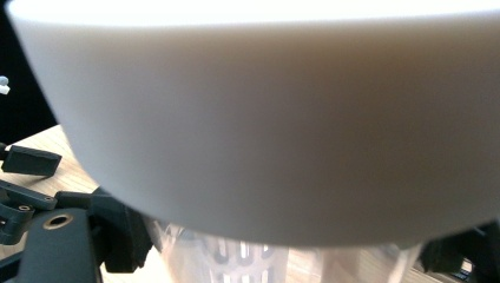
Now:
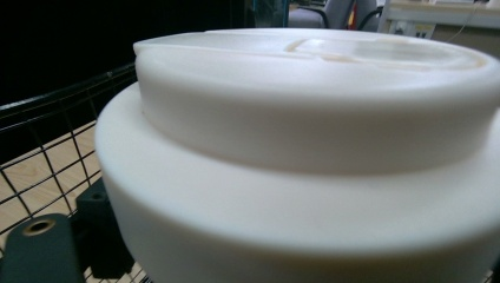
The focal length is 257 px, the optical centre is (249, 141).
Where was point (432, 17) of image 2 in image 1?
out of view
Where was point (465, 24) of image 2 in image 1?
out of view
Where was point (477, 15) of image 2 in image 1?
out of view
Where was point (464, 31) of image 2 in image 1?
out of view
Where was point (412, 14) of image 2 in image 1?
out of view
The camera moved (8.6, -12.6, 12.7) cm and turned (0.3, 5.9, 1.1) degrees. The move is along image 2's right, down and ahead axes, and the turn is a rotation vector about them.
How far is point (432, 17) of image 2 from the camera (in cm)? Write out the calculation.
Same point in image 1: out of view, so can't triangulate
Estimated depth: about 106.6 cm
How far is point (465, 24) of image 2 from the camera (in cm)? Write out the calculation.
Same point in image 1: out of view, so can't triangulate
Estimated depth: about 103.4 cm
